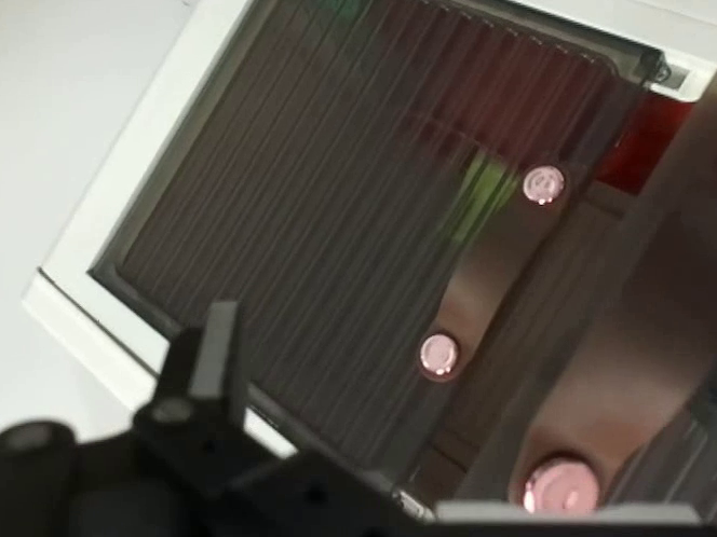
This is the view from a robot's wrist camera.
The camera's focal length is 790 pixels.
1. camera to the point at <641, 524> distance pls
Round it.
10 centimeters
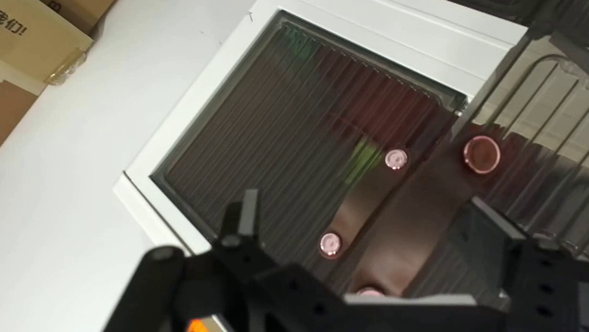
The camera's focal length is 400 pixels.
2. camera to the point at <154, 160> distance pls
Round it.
37 centimeters
